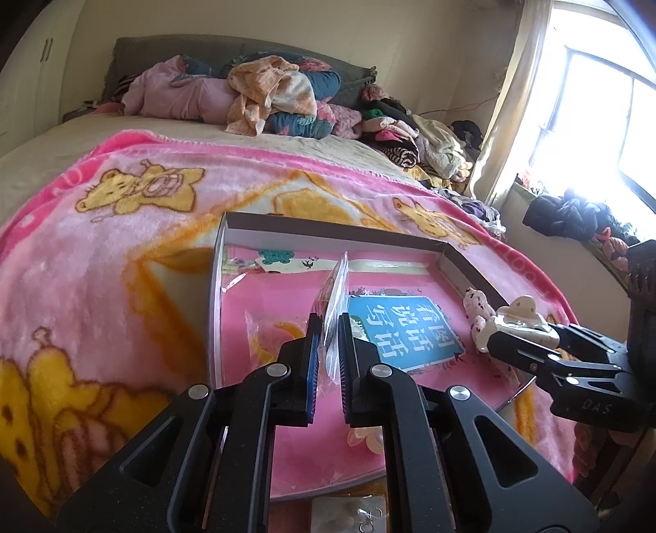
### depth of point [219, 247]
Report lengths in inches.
7.2 inches

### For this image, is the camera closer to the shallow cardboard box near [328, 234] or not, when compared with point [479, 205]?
yes

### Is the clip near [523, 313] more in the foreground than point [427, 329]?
yes

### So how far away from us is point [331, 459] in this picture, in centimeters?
10.8 centimeters

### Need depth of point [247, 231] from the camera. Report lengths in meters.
0.238 meters

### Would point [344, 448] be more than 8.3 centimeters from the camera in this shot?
yes

